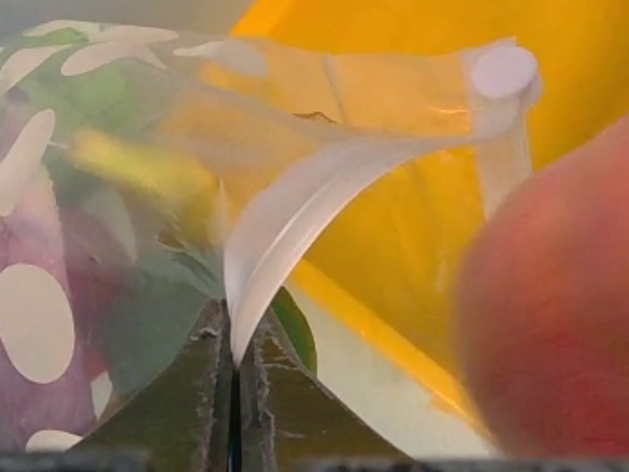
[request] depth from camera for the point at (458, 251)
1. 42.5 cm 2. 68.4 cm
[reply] 1. 42.5 cm
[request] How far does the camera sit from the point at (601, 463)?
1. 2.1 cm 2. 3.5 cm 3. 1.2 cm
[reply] 2. 3.5 cm
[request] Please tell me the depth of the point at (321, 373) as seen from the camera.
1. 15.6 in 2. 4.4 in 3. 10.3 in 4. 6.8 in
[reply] 1. 15.6 in
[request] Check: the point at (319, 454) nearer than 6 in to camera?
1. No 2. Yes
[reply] 2. Yes
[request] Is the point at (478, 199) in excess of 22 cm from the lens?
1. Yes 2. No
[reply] 1. Yes
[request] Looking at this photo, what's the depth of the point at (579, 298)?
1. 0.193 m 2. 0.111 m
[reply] 2. 0.111 m
